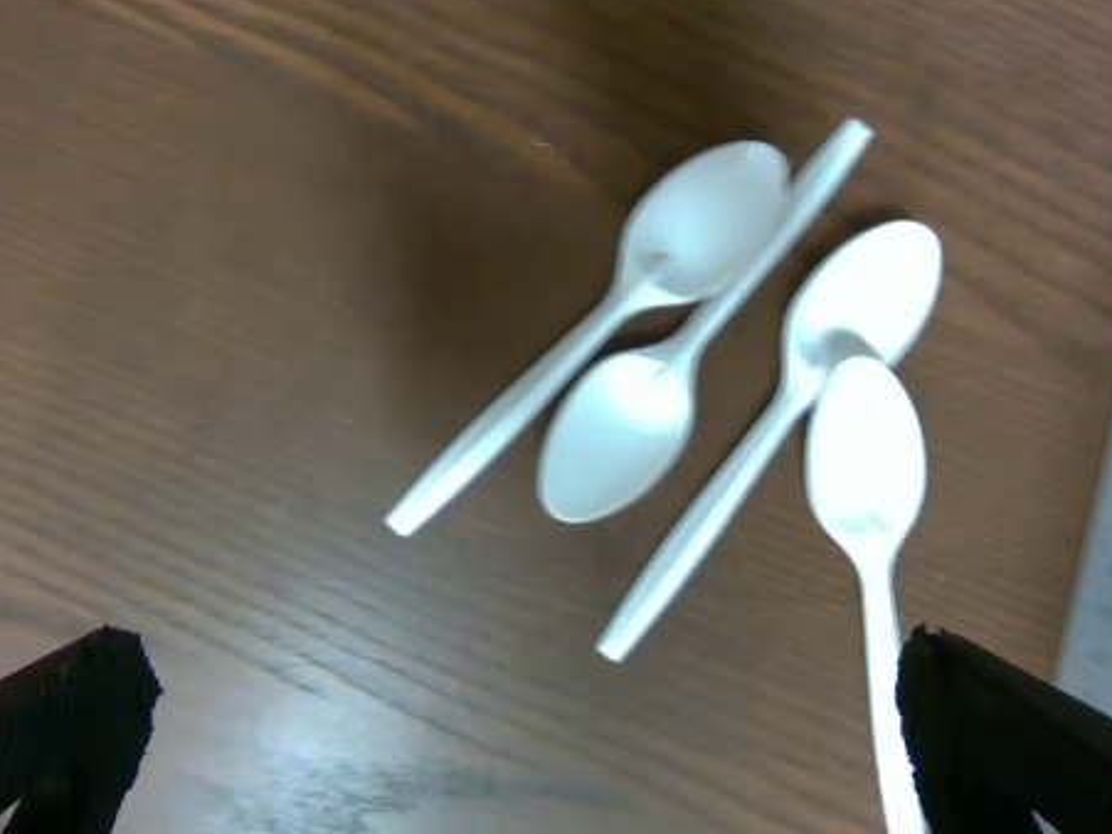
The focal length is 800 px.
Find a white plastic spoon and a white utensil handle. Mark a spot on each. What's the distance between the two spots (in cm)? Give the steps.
White plastic spoon: pixel (869, 294), depth ≈ 25.5 cm
White utensil handle: pixel (694, 536), depth ≈ 25.6 cm
Difference in the image plane ≈ 9.5 cm
Depth difference = 25.6 - 25.5 = 0.1 cm
Distance = √(difference in the image plane² + depth difference²) = √(9.5² + 0.1²) = 9.5 cm
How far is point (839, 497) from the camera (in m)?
0.254
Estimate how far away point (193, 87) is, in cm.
25.8
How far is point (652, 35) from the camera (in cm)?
26.9
